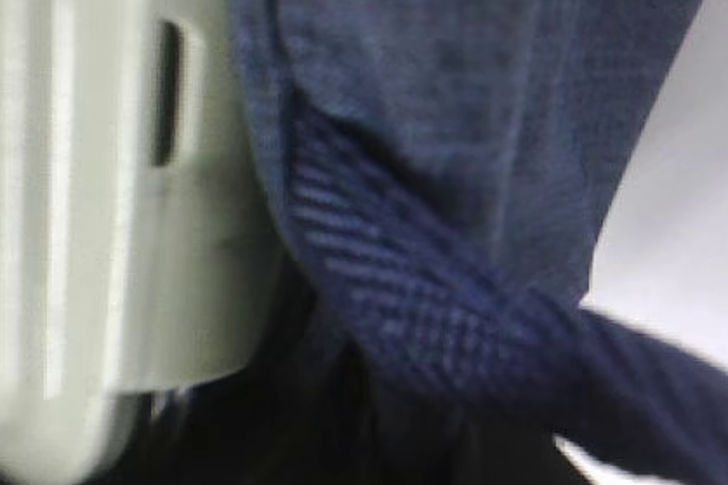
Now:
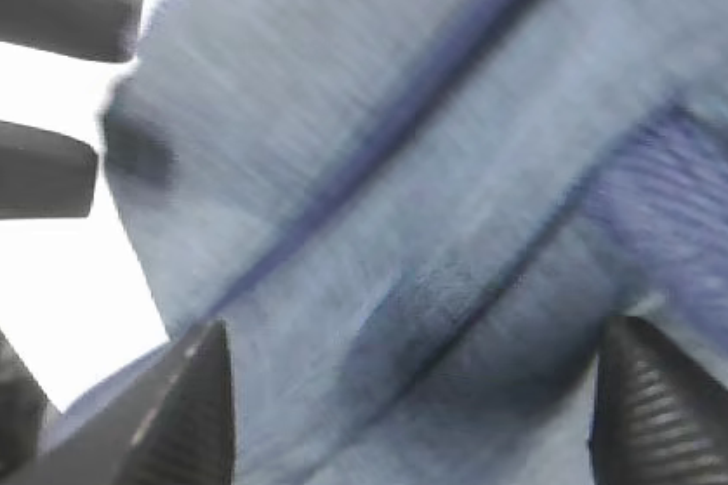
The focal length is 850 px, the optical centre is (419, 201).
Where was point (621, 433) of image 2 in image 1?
on the gripper
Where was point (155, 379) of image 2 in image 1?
on the gripper
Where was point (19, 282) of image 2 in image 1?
out of view
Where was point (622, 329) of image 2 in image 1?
on the gripper
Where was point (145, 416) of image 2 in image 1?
on the gripper
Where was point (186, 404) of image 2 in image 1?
on the gripper
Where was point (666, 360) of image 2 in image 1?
on the gripper
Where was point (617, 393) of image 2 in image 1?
on the gripper
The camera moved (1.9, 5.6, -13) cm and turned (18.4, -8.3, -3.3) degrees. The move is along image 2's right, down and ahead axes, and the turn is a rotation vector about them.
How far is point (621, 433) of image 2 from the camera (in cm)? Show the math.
Same point in image 1: it moves with the camera, so can't triangulate
Depth ≈ 10.6 cm
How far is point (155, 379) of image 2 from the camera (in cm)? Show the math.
Same point in image 1: it moves with the camera, so can't triangulate
Depth ≈ 9.8 cm
